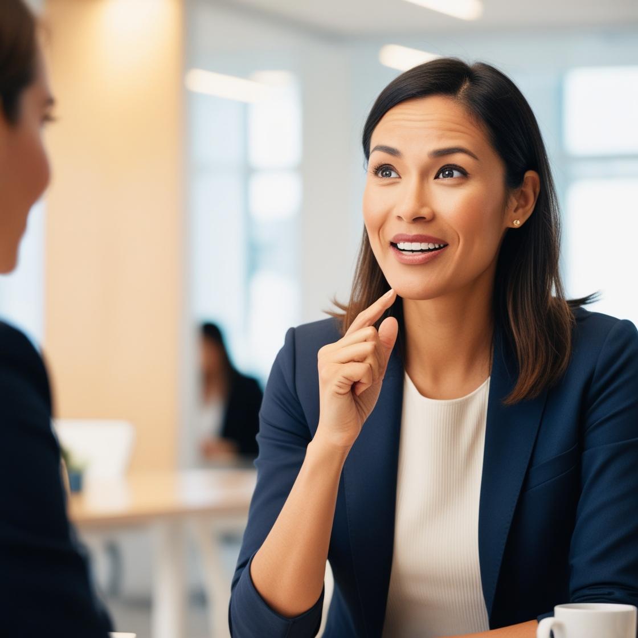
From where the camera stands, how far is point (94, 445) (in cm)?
467

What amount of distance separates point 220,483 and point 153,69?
323 centimetres

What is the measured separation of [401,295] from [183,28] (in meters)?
4.89

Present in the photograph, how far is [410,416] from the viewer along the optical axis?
1.71 metres

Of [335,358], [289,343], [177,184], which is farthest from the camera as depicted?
[177,184]

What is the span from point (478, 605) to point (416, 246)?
0.62 metres

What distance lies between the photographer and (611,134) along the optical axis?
6.85 m

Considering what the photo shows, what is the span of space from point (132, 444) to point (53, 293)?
1117mm

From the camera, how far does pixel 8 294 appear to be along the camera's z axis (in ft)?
20.5

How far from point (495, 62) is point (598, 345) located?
543cm

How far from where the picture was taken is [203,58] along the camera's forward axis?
6359 mm

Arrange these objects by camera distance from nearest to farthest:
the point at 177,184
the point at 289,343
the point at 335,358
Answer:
the point at 335,358 → the point at 289,343 → the point at 177,184

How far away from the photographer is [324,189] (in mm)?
6879

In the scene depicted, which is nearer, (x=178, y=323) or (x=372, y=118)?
(x=372, y=118)

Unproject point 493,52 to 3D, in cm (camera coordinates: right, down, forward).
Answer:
(129, -197, 691)

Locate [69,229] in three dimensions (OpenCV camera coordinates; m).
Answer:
(-1.62, -0.58, 6.07)

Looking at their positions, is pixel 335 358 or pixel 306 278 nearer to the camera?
pixel 335 358

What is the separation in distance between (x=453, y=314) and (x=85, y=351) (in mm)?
4713

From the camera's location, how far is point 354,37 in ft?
23.1

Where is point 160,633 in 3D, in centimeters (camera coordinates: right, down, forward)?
(-64, 127, 379)

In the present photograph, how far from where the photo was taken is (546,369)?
162cm

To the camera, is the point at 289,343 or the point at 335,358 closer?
the point at 335,358

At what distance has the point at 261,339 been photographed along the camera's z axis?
657 centimetres
